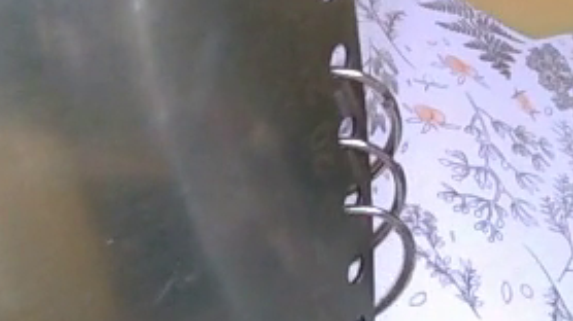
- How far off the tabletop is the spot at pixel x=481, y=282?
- Its height is 0.0 cm.
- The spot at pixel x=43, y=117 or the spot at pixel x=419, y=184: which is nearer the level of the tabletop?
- The spot at pixel x=419, y=184 is lower.
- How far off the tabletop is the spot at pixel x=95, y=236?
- Its height is 16.4 cm.
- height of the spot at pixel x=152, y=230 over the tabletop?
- It's 16.2 cm up.
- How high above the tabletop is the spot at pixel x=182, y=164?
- Its height is 16.4 cm.
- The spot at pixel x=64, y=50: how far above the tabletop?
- It's 17.5 cm up.
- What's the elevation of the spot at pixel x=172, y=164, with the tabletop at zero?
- Its height is 16.5 cm.
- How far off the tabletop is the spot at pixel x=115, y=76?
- It's 17.2 cm up.
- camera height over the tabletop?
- The camera is at 22.2 cm.
